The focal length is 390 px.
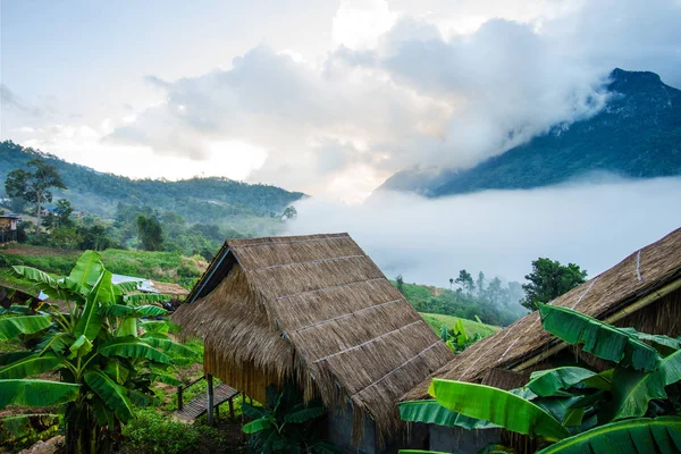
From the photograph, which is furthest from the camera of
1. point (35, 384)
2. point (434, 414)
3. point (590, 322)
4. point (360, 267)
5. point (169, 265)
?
point (169, 265)

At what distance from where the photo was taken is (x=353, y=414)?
5344mm

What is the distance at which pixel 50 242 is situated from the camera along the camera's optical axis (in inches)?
1206

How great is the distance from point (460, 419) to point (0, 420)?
7103mm

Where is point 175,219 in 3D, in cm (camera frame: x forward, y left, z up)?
(5647, 2404, 107)

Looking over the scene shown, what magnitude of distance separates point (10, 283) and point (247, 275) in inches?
757

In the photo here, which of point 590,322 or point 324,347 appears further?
point 324,347

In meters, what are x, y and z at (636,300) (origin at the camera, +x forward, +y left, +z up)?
(2.98, -2.27, -0.56)

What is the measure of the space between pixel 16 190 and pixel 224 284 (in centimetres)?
4003

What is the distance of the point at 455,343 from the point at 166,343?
720 centimetres

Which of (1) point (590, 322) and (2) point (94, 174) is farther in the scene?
(2) point (94, 174)

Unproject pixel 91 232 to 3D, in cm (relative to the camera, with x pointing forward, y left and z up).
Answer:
(3325, 2136, -44)

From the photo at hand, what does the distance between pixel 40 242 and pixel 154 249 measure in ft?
27.5

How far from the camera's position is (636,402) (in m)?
2.12

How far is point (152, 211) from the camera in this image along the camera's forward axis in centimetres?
6228

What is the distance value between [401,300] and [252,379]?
11.2 ft

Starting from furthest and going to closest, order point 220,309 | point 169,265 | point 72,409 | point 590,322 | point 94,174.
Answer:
point 94,174 > point 169,265 > point 220,309 > point 72,409 > point 590,322

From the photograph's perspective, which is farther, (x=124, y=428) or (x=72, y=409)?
(x=124, y=428)

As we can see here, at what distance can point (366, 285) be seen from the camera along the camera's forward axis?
7984 mm

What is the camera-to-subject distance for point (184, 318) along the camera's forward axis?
23.7 ft

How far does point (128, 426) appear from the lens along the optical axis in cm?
731

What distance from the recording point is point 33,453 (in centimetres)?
621

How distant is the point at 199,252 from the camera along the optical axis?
4088 centimetres
